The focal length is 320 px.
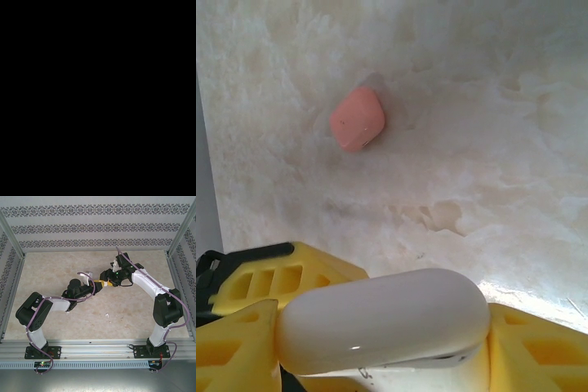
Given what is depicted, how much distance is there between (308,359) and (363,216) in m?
0.25

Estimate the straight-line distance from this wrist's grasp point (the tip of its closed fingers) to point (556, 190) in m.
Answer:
0.15

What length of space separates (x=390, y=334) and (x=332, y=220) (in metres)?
0.29

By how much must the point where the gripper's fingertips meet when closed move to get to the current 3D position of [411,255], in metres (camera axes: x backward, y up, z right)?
(-0.198, -0.017, 0.020)

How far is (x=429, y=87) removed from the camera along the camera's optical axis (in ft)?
0.81

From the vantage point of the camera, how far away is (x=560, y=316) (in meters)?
0.21

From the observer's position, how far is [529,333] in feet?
0.24

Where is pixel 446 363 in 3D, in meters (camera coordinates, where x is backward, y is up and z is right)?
(-0.078, -0.041, 0.013)

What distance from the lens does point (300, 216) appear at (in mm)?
408

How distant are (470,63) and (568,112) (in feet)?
0.24

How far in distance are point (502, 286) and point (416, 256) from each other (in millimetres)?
80

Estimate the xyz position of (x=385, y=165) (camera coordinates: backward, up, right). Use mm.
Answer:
(-292, 27, -6)

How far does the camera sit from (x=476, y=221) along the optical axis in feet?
0.79

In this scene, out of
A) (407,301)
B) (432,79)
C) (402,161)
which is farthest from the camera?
(402,161)

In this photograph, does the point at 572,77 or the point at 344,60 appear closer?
the point at 572,77

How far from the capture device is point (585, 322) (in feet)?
0.66

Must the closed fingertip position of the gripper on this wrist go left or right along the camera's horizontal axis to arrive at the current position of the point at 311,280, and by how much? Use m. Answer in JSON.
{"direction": "left", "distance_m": 0.024}

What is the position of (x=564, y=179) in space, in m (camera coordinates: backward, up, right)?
(-0.196, 0.010, 0.104)

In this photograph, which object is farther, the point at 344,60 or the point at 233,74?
the point at 233,74

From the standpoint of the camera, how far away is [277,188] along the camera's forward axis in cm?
43.6

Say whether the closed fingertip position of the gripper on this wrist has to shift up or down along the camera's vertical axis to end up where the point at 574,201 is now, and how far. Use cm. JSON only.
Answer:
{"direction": "up", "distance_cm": 3.3}

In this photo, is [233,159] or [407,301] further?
[233,159]

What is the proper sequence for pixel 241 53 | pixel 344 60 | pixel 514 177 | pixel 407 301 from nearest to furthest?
1. pixel 407 301
2. pixel 514 177
3. pixel 344 60
4. pixel 241 53

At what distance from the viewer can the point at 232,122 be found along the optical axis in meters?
0.50

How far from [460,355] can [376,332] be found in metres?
0.02

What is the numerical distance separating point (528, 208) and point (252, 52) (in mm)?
390

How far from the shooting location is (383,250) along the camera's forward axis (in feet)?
1.03
